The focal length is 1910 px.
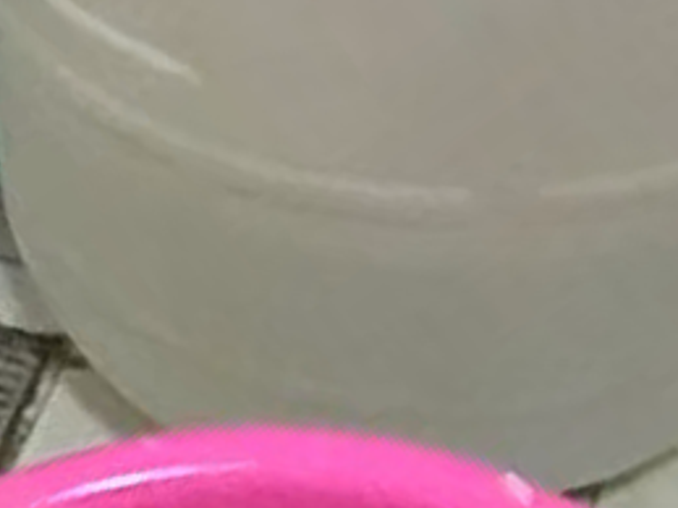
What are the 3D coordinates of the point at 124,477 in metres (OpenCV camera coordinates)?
(-0.067, 0.070, 0.596)

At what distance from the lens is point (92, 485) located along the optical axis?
0.597 meters

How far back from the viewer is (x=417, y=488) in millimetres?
580

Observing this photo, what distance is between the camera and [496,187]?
0.719 m

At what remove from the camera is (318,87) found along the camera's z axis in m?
0.688

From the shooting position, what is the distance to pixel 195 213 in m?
0.763

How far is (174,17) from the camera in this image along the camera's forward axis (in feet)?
2.220

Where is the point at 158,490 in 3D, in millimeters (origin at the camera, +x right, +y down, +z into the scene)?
(-56, 74, 595)

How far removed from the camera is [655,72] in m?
0.697

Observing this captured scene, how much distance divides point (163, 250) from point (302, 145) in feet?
0.374

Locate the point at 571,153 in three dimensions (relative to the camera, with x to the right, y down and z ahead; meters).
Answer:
(0.088, -0.038, 0.727)

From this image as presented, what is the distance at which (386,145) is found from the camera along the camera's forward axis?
706 mm

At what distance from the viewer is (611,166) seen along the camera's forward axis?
2.416ft

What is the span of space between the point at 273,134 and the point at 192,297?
0.433 ft
